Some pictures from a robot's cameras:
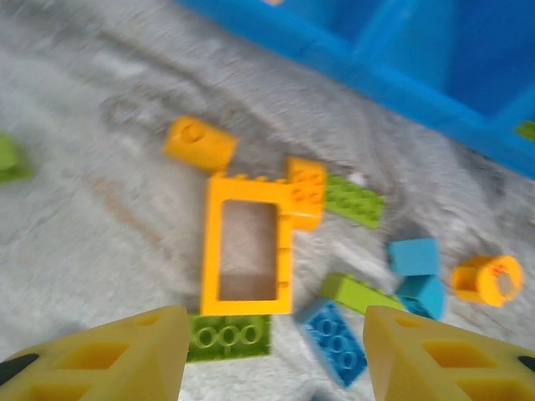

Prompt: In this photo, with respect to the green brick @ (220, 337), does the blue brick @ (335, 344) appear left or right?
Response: right

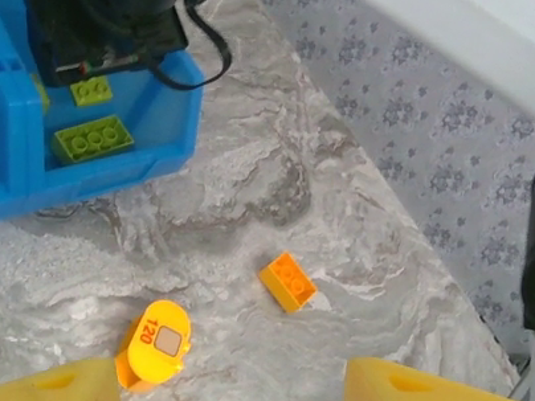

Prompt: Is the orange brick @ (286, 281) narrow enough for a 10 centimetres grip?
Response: Yes.

